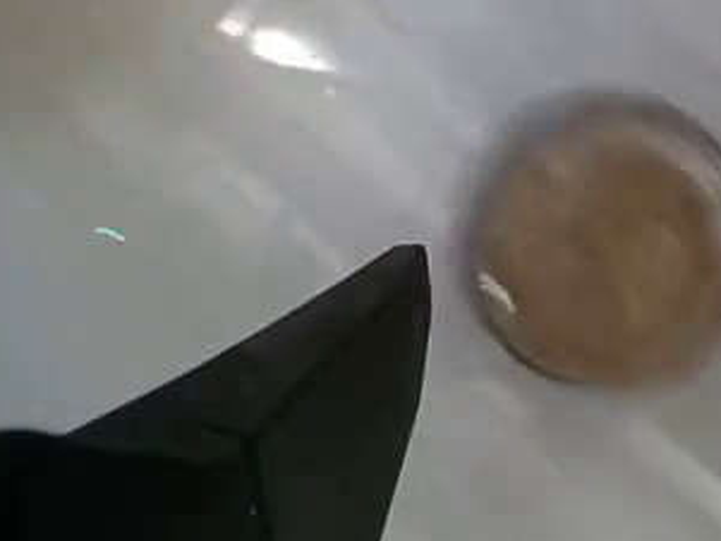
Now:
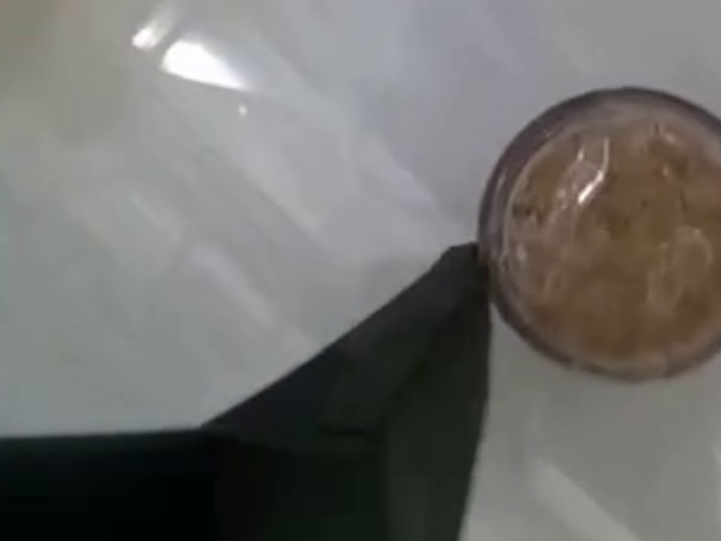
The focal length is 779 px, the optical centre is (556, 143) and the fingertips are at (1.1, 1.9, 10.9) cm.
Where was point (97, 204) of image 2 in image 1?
[199, 186]
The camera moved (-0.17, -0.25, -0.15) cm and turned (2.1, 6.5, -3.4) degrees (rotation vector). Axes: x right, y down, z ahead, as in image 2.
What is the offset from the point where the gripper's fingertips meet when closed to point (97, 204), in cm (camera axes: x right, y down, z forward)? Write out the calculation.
Match in image 1: (199, 186)
Lens distortion: small, but the shift is too small to rely on once the turn is undone
Depth ≈ 16.0 cm
Right of the camera = (x − centre x) × depth ÷ focal length = (97 − 556) × 16.0 ÷ 779 = -9.4 cm
Down from the camera = (y − centre y) × depth ÷ focal length = (204 − 143) × 16.0 ÷ 779 = 1.3 cm
Offset = (right, down, depth) − fingertips = (-9.4, 1.3, 16.0) − (1.1, 1.9, 10.9) = (-10.5, -0.6, 5.1) cm
If I closed now, would that point be between the fingertips? no
